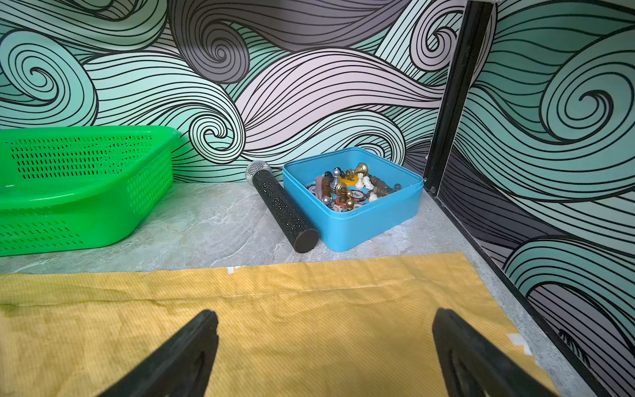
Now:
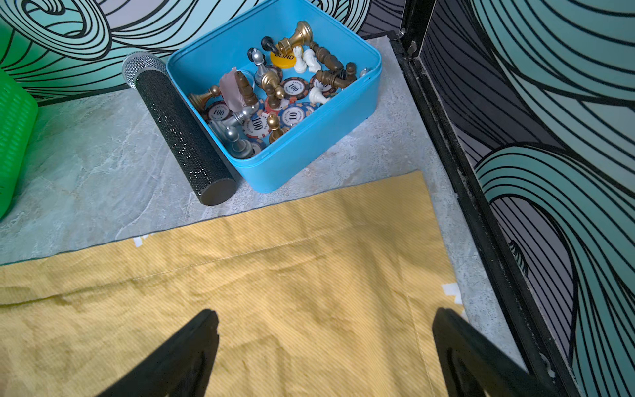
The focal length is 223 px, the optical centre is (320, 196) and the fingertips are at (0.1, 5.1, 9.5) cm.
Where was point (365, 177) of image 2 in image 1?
[417, 251]
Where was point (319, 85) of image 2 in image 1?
[375, 195]
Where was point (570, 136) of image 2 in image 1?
[567, 226]
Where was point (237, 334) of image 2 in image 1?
[317, 355]
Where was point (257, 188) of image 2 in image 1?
[333, 245]
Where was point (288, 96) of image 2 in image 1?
[353, 198]
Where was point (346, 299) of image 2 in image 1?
[419, 337]
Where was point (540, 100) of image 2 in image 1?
[535, 207]
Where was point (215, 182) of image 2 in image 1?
[309, 230]
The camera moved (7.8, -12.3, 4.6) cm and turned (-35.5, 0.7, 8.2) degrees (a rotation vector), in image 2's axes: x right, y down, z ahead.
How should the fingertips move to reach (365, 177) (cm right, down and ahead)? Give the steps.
In image 1: (417, 251)
Lens distortion: small, but non-square pixels can throw off triangulation
Depth by eye: about 24.6 cm
Right of the camera = (x - centre x) * depth / focal length = (365 - 320) * 24.6 / 223 = 5.0 cm
Down from the camera = (y - centre y) * depth / focal length = (177 - 196) * 24.6 / 223 = -2.1 cm
Offset = (right, down, depth) - fingertips = (5.0, -2.1, 24.6) - (0.1, 5.1, 9.5) = (4.9, -7.2, 15.1) cm
Would closing now pinch that exact spot? no
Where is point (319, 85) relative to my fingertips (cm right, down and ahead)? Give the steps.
In image 1: (375, 195)
Lens distortion: small, but non-square pixels can throw off triangulation
Depth by eye: about 28.9 cm
Right of the camera: about -0.1 cm
Down from the camera: about -13.4 cm
Offset = (right, down, depth) - fingertips = (-0.1, -13.4, 28.9) - (0.1, 5.1, 9.5) = (-0.2, -18.5, 19.4) cm
Would closing now pinch that exact spot? no
